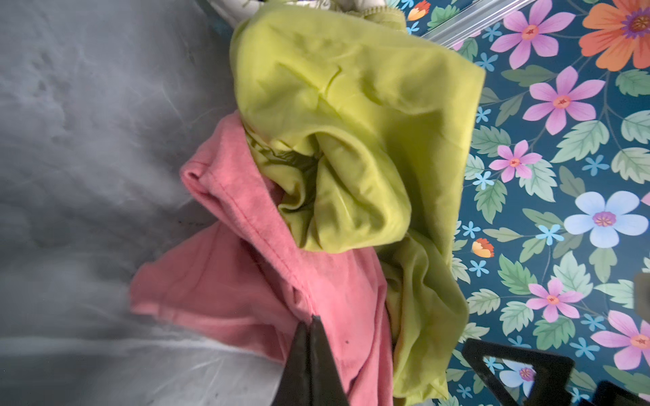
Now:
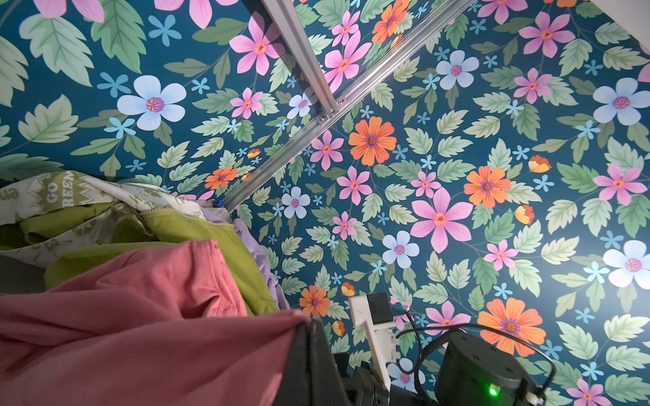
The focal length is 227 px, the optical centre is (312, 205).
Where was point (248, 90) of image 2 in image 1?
out of view
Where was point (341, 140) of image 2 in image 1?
[570, 15]
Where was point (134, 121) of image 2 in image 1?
out of view
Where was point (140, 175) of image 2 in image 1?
out of view
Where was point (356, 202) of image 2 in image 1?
[554, 130]
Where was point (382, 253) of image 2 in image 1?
[566, 217]
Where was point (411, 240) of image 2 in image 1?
[642, 210]
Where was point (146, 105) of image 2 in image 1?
out of view
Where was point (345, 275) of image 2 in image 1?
[486, 229]
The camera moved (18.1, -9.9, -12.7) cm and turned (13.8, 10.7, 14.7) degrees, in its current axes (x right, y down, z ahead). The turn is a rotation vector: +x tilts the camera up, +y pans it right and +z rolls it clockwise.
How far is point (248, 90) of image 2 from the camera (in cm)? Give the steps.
Match in image 1: out of view, so can't triangulate
Depth by eye: about 40.6 cm
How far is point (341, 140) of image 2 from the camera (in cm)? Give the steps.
Match in image 1: (570, 15)
Lens distortion: small, but non-square pixels can throw off triangulation
Depth by eye: about 61.9 cm
